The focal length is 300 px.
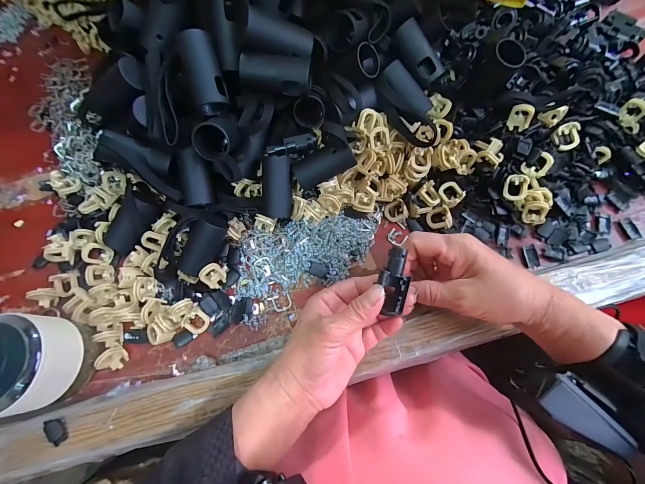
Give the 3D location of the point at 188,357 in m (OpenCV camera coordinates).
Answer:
(-0.134, 0.115, 0.297)

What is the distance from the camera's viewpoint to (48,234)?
0.34m

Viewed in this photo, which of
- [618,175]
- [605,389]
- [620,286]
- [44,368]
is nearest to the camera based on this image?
[605,389]

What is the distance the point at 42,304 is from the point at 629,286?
585mm

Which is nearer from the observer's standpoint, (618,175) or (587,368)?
(587,368)

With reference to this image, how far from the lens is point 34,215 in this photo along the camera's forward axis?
0.35 metres

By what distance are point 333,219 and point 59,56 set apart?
465mm

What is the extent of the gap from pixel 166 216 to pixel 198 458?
23.1 cm

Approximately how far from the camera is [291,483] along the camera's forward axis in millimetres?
205

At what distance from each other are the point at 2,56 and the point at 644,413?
0.80 metres

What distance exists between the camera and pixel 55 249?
1.027 ft

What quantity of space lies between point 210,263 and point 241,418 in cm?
15.4

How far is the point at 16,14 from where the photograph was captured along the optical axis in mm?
445

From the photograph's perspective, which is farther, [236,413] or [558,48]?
[558,48]

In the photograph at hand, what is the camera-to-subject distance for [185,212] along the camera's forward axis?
0.32m

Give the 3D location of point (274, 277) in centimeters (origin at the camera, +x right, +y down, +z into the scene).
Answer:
(-5.1, 3.7, 31.5)

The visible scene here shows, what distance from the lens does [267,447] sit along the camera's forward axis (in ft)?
0.68

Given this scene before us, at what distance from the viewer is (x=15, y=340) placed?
226 millimetres

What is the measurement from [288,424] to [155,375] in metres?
0.16

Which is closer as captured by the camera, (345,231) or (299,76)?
(299,76)

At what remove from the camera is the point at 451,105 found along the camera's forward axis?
0.32 meters

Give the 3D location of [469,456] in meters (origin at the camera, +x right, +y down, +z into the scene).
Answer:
(0.112, 0.164, 0.228)

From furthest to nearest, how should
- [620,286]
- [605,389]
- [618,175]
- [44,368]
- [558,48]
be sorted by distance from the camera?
[558,48]
[618,175]
[620,286]
[44,368]
[605,389]
